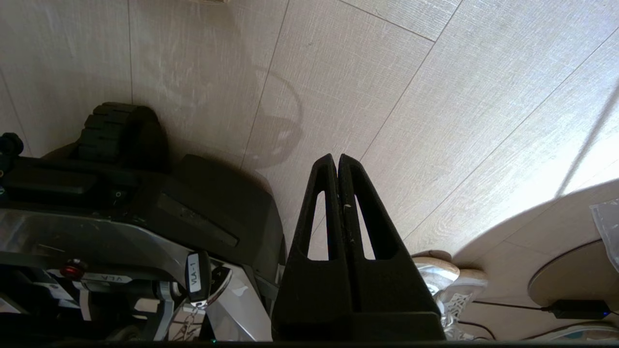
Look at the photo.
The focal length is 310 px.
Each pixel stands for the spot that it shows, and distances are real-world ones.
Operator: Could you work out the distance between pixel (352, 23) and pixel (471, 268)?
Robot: Estimated: 65.2 centimeters.
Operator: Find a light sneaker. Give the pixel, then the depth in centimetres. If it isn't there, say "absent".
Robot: (447, 281), 72.3 centimeters
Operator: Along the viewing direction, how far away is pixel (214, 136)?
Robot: 55.1 centimeters from the camera.
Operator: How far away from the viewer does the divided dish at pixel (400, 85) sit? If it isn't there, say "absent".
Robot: absent
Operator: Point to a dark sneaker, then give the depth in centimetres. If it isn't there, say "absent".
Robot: absent
